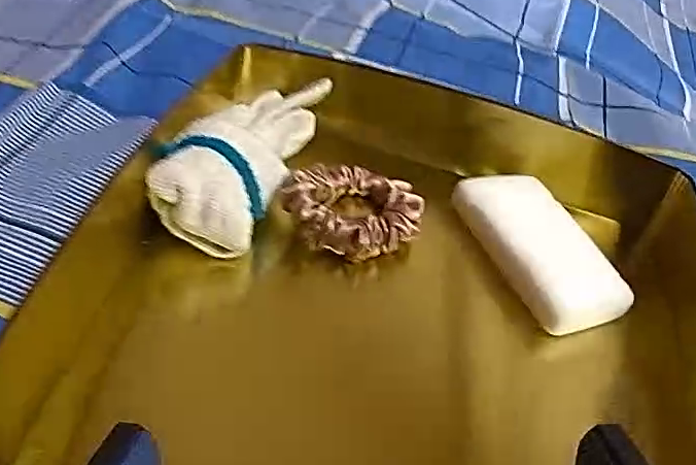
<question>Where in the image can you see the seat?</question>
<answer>The camera can't see the seat from here.</answer>
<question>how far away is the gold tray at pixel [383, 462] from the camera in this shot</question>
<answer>approx. 22.6 centimetres</answer>
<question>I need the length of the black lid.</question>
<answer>This image doesn't seem to have a black lid in it.</answer>
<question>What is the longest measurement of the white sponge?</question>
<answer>approx. 9.7 centimetres</answer>
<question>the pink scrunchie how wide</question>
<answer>approx. 6.8 centimetres</answer>
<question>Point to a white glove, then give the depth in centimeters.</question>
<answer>[229, 173], 27.0 centimetres</answer>
